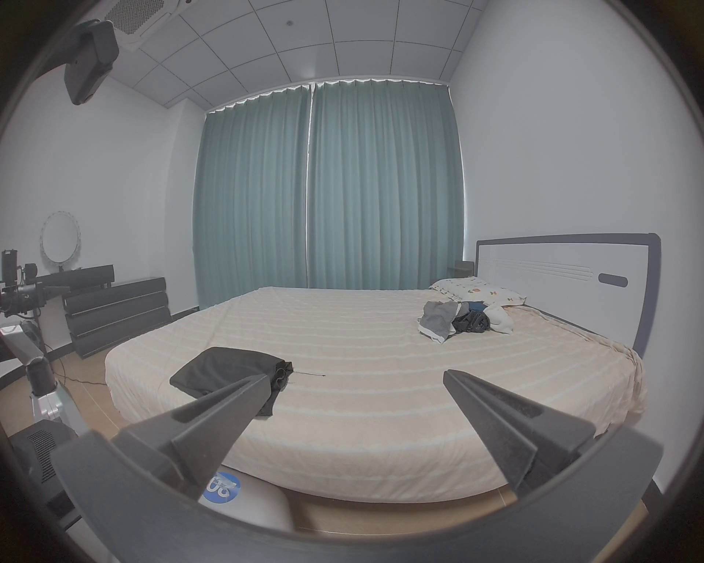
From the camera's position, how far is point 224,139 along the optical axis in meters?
1.830

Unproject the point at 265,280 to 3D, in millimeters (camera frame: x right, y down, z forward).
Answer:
(-1007, -20, 2104)

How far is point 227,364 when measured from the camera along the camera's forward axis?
1.491ft

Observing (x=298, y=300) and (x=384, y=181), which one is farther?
(x=384, y=181)

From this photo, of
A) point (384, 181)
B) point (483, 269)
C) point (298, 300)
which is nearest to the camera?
point (298, 300)

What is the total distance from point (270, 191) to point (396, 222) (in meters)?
1.444

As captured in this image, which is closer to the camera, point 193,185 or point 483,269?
point 483,269

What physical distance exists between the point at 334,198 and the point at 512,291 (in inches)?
70.64

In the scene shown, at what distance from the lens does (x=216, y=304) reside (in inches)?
86.50

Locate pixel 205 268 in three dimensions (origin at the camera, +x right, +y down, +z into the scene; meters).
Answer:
(-1.931, -0.177, 2.123)

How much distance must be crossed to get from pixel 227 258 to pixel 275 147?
145.9cm

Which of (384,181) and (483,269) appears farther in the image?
(384,181)

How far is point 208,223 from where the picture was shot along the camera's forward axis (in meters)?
2.023

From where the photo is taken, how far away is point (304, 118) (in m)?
1.744

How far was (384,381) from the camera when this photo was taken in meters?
0.460

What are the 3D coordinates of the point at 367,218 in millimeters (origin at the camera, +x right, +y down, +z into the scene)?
(167, -660, 1912)

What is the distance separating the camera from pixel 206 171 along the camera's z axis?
190.8 centimetres

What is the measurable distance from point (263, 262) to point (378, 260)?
4.263ft

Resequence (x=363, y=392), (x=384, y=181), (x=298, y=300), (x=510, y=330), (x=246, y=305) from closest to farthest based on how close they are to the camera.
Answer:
(x=363, y=392) → (x=510, y=330) → (x=246, y=305) → (x=298, y=300) → (x=384, y=181)

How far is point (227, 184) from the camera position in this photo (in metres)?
1.934

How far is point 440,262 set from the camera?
1959 millimetres

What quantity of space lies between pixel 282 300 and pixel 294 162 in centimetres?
155.8

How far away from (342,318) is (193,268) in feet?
7.810
